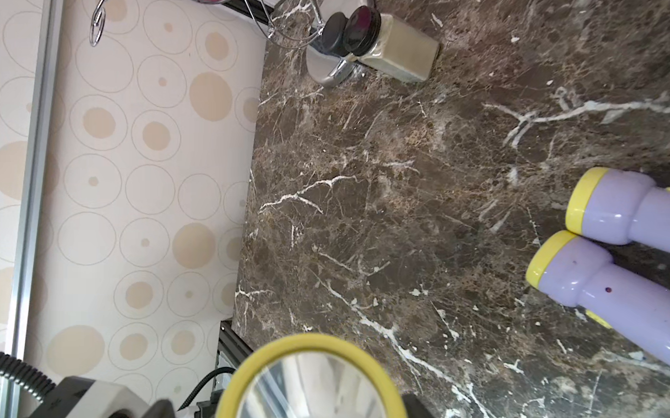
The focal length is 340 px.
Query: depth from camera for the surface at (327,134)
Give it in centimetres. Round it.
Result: Around 56 centimetres
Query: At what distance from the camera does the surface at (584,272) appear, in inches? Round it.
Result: Around 10 inches
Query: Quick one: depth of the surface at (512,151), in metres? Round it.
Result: Around 0.34 metres
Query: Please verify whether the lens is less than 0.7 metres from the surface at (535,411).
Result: Yes
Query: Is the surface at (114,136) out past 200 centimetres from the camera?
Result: No
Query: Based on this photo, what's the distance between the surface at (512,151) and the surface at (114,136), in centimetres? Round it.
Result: Around 70 centimetres
